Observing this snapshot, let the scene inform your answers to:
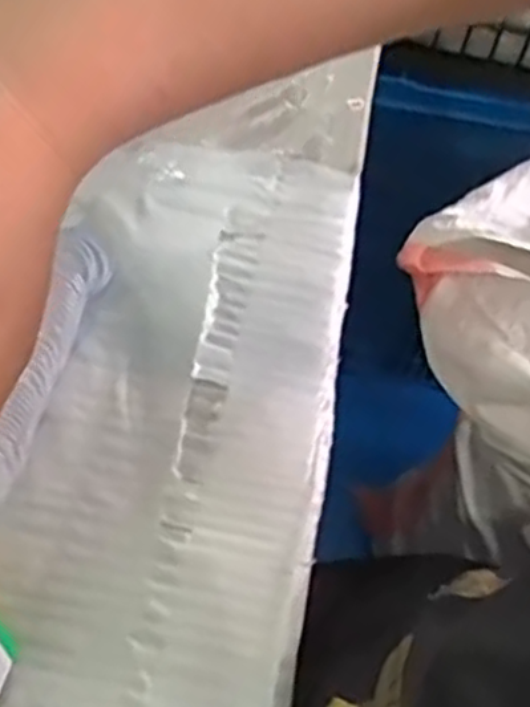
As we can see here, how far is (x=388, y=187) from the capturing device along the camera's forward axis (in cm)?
103.0

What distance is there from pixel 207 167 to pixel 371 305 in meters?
0.647

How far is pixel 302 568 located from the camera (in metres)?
0.422

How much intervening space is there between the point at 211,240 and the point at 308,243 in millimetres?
57

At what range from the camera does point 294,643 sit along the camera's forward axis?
1.326 ft

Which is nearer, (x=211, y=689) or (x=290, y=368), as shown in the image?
(x=211, y=689)

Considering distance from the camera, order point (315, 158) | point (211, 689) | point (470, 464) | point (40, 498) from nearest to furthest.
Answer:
point (211, 689) → point (40, 498) → point (315, 158) → point (470, 464)

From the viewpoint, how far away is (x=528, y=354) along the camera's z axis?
0.604 metres

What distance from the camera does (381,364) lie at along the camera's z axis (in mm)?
1226

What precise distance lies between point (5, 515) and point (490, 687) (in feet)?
0.834

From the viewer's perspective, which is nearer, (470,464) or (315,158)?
(315,158)

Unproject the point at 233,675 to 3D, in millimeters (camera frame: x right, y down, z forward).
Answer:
(-14, 141, 388)

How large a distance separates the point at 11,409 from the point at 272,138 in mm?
249

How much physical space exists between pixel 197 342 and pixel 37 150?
259mm

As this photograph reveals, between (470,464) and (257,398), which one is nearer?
(257,398)

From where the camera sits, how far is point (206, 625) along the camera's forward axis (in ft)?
1.299

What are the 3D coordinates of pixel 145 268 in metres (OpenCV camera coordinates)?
(-0.069, -0.049, 0.500)

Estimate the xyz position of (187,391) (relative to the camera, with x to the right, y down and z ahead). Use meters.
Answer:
(-0.040, 0.020, 0.457)

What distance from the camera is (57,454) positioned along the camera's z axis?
0.436m

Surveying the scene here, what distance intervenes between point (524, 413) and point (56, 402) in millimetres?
318

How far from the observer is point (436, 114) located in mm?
905

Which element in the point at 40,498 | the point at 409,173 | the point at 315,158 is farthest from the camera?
the point at 409,173

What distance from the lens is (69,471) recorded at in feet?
1.420
